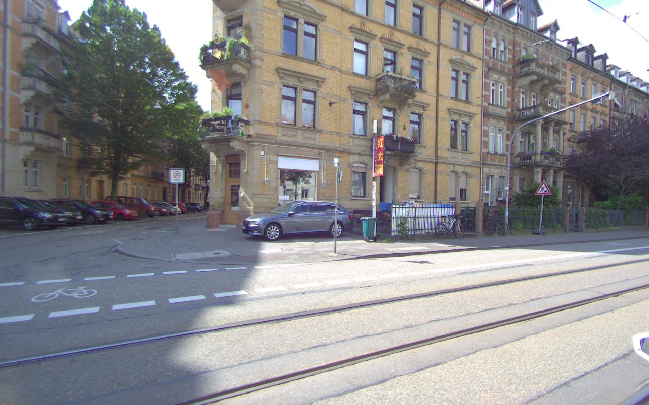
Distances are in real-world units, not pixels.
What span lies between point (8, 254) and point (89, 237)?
15.7 feet

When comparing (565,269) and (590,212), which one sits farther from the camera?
(590,212)

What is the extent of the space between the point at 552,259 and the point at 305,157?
12.3 metres

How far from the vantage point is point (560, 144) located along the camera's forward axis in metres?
32.3

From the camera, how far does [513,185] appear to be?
92.0 feet

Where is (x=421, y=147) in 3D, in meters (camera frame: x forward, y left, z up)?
(22.97, -6.52, 3.78)

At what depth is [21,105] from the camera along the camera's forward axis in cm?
2412

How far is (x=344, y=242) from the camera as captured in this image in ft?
39.4

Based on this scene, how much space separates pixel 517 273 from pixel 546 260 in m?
2.50

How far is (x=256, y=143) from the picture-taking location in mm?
16945

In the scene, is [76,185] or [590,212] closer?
[590,212]

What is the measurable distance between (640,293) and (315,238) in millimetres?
9400

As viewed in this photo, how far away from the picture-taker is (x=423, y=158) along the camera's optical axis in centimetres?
2291

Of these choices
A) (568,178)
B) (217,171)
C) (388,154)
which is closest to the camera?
(217,171)

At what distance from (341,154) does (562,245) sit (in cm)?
1157

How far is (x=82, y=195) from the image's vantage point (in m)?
32.2

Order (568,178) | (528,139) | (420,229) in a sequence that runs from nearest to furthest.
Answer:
(420,229)
(528,139)
(568,178)

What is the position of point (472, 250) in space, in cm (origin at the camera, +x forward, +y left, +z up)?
(1103, -480, -147)

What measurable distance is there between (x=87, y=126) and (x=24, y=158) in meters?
4.66

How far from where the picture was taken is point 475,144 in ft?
84.1

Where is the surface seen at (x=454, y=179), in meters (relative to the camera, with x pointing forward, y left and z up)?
(24.69, -9.49, 1.86)

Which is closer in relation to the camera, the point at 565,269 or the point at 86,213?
the point at 565,269

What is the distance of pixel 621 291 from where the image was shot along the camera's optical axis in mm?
5988
